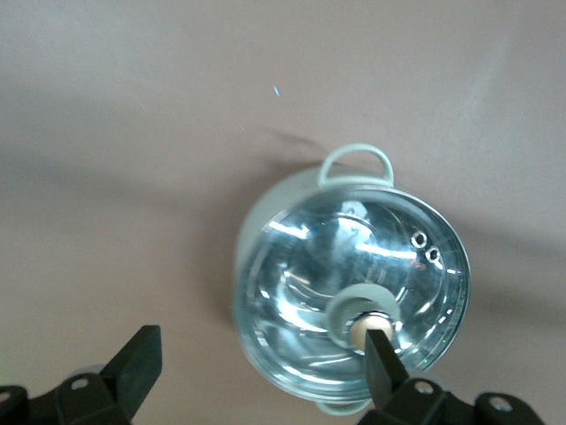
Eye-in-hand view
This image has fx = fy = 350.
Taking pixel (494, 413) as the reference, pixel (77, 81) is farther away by 31 centimeters.
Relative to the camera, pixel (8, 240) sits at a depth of 44 centimeters.
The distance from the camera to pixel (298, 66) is 41 centimeters.
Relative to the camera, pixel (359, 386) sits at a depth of 38 centimeters.
